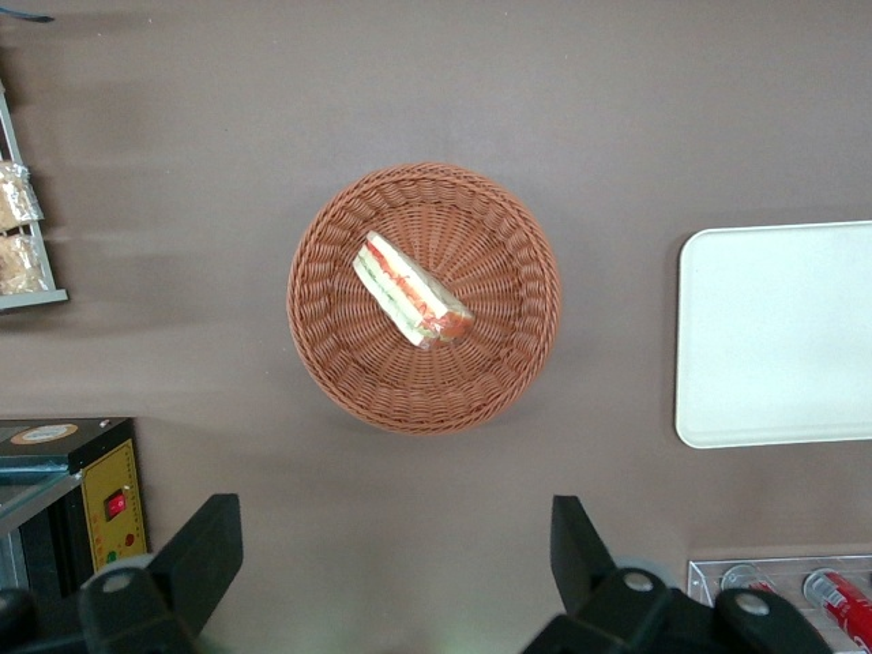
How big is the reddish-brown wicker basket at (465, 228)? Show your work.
True span: about 29.1 cm
Edges: (288, 299), (559, 299)
Span in the image = 559 - 288 = 271 px
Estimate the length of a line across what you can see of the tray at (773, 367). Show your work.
True span: about 26.5 cm
Edges: (773, 226), (773, 443)
Span in the image = 443 - 226 = 217 px
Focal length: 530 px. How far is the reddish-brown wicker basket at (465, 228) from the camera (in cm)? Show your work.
Distance from the camera = focal length * true span / span in the image = 530 * 29.1 / 271 = 56.9 cm
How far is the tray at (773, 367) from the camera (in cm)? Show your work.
Distance from the camera = focal length * true span / span in the image = 530 * 26.5 / 217 = 64.7 cm
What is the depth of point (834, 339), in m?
0.63
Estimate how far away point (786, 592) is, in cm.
68.7
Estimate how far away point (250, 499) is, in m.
0.67
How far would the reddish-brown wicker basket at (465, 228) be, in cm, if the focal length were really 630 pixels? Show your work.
Distance from the camera = focal length * true span / span in the image = 630 * 29.1 / 271 = 67.6 cm
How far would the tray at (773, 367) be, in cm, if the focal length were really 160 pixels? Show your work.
Distance from the camera = focal length * true span / span in the image = 160 * 26.5 / 217 = 19.5 cm
